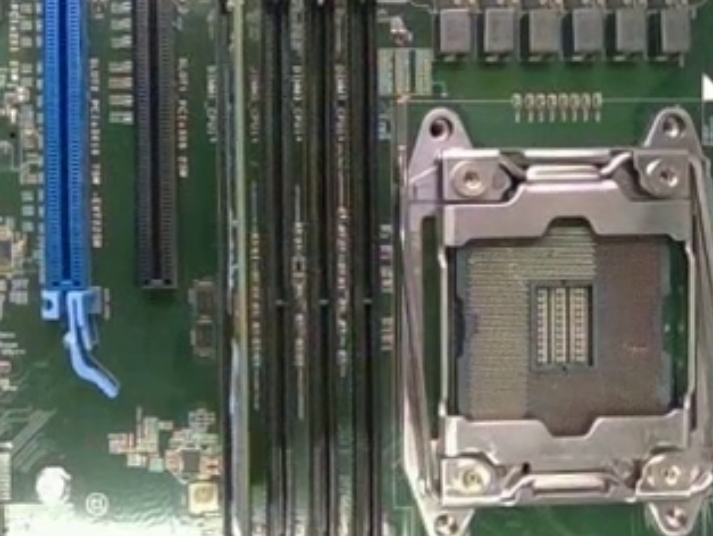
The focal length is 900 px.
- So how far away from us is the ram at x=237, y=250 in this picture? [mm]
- 209 mm
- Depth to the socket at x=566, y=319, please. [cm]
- 22 cm
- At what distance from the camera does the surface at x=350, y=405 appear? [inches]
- 8 in
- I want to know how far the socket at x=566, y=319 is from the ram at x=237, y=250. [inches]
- 3 in
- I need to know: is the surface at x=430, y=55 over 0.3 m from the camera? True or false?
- false
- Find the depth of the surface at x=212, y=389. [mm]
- 212 mm
